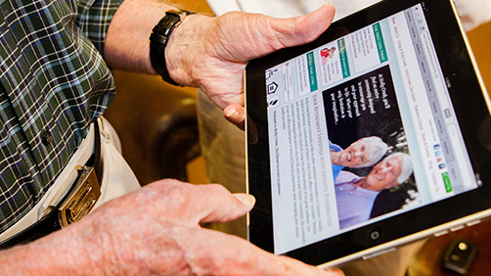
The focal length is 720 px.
| the black tablet at pixel (x=375, y=135) camera depth | 19.8 inches |
| the surface at (x=67, y=202) camera depth | 22.3 inches |
| the surface at (x=108, y=29) camera depth | 27.5 inches |
